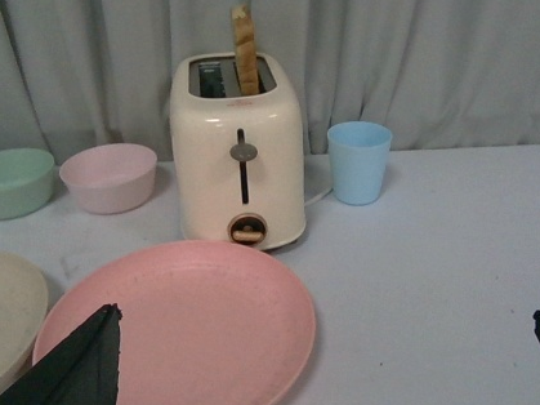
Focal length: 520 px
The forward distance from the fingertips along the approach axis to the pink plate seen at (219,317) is 27 cm.
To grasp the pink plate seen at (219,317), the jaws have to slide left.
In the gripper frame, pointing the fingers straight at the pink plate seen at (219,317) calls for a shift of 5 cm left and 26 cm down.
